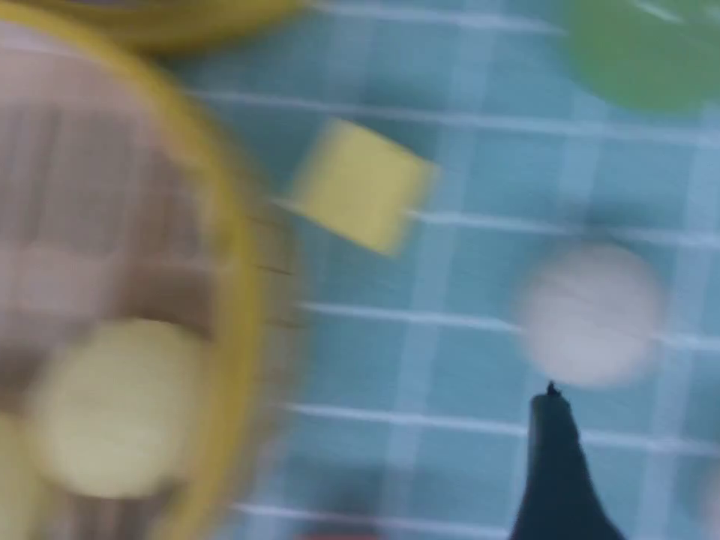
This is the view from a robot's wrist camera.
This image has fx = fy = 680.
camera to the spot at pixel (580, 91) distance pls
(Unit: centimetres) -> Around 25.2 centimetres.
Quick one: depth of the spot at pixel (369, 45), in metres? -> Roughly 0.264 metres from the viewpoint.
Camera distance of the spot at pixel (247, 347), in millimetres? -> The spot at pixel (247, 347) sits about 203 millimetres away.
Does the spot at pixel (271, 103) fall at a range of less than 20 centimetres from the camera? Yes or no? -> no
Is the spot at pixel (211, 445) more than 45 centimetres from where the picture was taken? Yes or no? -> no
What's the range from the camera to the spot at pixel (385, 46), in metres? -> Roughly 0.263 metres from the viewpoint.
